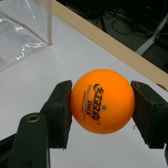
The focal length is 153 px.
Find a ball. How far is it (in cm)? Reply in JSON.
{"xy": [101, 101], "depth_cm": 6.9}
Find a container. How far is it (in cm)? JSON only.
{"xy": [24, 21], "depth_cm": 43.8}
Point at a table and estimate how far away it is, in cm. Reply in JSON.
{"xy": [10, 91], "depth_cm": 31.1}
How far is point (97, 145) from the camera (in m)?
0.287
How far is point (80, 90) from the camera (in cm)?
7.5
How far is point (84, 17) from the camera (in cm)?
164.3
